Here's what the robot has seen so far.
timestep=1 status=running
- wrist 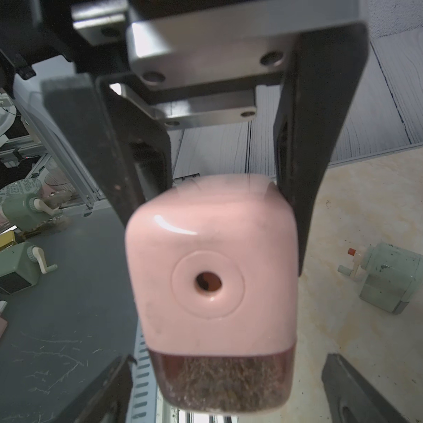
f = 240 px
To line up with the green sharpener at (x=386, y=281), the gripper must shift right.
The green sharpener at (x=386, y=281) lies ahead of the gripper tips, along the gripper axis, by 19 centimeters.
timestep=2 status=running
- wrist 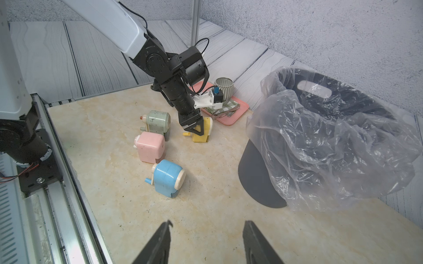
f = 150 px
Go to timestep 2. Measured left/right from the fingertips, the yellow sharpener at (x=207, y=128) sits 1 centimeter left.
